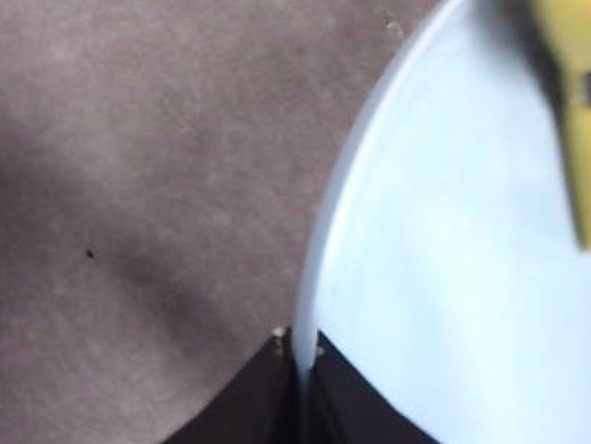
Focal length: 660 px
Camera-to-point <47, 75> range?
33.3 centimetres.
Camera distance of point <418, 32>?
14.4 centimetres.
In this picture, how far from the camera is point <562, 185>?
16.8 centimetres.
what depth is point <232, 72> at
36.8 centimetres.
